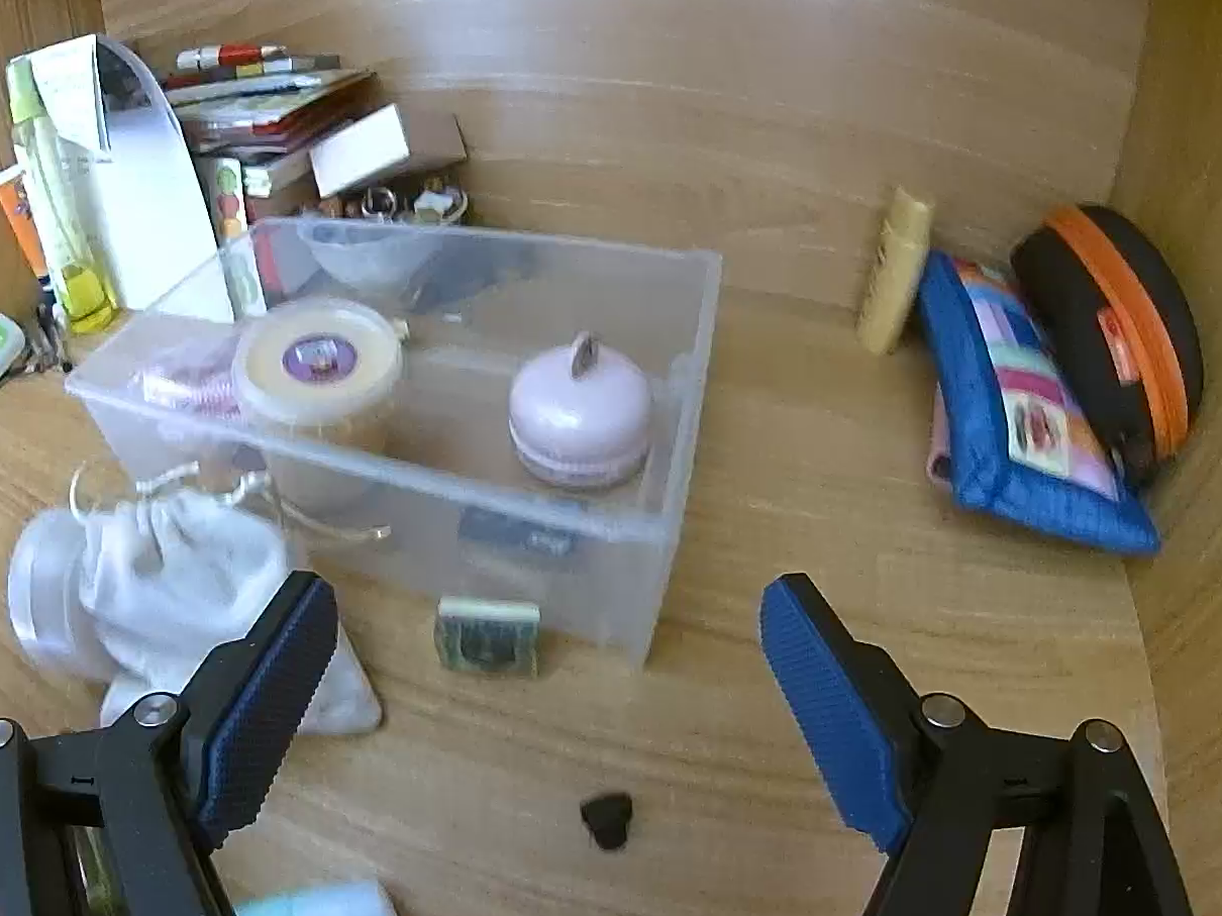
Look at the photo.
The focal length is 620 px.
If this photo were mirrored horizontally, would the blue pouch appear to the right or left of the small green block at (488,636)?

Left

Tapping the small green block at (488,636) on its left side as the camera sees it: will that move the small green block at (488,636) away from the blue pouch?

No

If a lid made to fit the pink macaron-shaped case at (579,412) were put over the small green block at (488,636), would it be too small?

No

